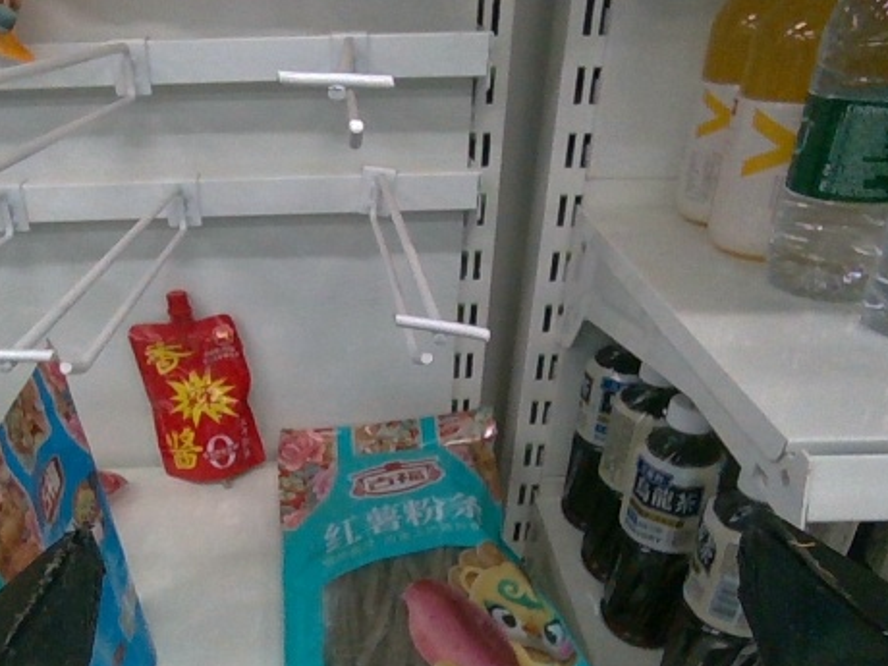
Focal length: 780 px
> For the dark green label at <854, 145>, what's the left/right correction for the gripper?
10.7 inches to the right
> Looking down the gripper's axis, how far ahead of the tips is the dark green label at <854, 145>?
13.9 inches
